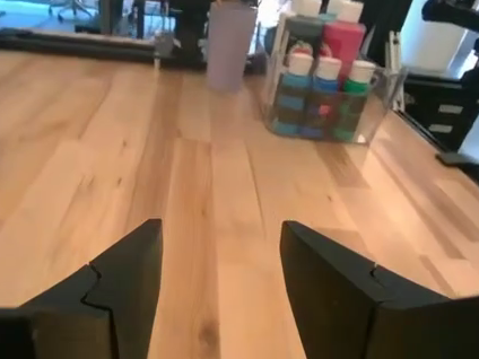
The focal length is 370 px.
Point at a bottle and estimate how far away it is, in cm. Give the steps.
Location: (342, 31)
Opposite edges: (324, 32), (362, 43)
Size in the image = sqrt((362 - 324)**2 + (43 - 32)**2) = 40 px
Actual size ~ 4.8 cm
Distance from the camera = focal length * actual size / size in the image = 370 * 4.8 / 40 = 44.4 cm
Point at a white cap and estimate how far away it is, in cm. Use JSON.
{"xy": [330, 64], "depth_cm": 44.4}
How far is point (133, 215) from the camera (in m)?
0.328
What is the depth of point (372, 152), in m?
0.478
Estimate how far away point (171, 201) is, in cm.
35.0
